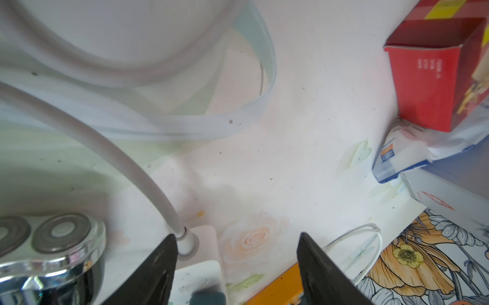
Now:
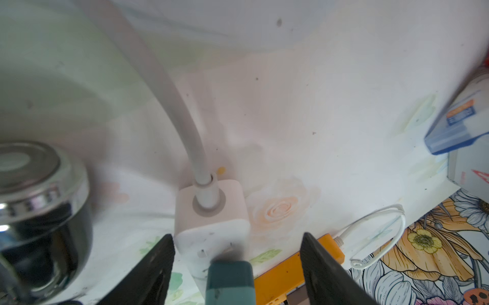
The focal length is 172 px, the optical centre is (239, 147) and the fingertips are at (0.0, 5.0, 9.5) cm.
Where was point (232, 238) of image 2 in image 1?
[206, 275]
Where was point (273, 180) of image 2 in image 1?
[245, 215]
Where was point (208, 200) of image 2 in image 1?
[184, 248]
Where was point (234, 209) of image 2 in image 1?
[206, 251]
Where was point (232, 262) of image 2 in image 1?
[210, 293]
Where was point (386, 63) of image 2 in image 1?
[315, 128]
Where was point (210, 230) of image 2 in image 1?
[186, 271]
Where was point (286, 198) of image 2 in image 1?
[258, 228]
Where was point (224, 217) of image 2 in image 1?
[197, 259]
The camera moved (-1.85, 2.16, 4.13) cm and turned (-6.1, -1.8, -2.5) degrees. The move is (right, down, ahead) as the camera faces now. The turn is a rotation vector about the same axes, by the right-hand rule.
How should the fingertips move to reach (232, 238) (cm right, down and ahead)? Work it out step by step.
In image 1: (206, 275)
Lens distortion: small
With the camera's turn undone = (206, 275) rotated by (6.1, 1.8, 2.5) degrees = (209, 247)
Shift in x = 209 − 232 = -23 px
Pixels from centre = 209 − 239 = -30 px
Depth = (focal length × move right − pixels from centre × move ahead) ÷ shift = (172 × (-1.85) − (-30) × 4.13) ÷ (-23) = (-318.2 − (-123.9)) ÷ (-23) = -194.3 ÷ (-23) = 8.4 cm
Right of the camera ≈ -0.3 cm
Down from the camera ≈ 4.2 cm
Offset = (right, down, depth) − fingertips = (-0.3, 4.2, 8.4) − (0.0, 5.0, 9.5) = (-0.3, -0.8, -1.1) cm
Between the fingers? maybe
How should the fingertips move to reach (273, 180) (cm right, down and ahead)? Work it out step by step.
In image 1: (245, 215)
Lens distortion: small
With the camera's turn undone = (245, 215) rotated by (6.1, 1.8, 2.5) degrees = (248, 195)
Shift in x = 248 − 273 = -25 px
Pixels from centre = 248 − 239 = 9 px
Depth = (focal length × move right − pixels from centre × move ahead) ÷ shift = (172 × (-1.85) − 9 × 4.13) ÷ (-25) = (-318.2 − 37.17) ÷ (-25) = -355.37 ÷ (-25) = 14.2 cm
Right of the camera = (x − centre x) × depth ÷ focal length = (273 − 239) × 14.2 ÷ 172 = 2.8 cm
Down from the camera = (y − centre y) × depth ÷ focal length = (180 − 147) × 14.2 ÷ 172 = 2.7 cm
Offset = (right, down, depth) − fingertips = (2.8, 2.7, 14.2) − (0.0, 5.0, 9.5) = (2.8, -2.3, 4.7) cm
Between the fingers? no
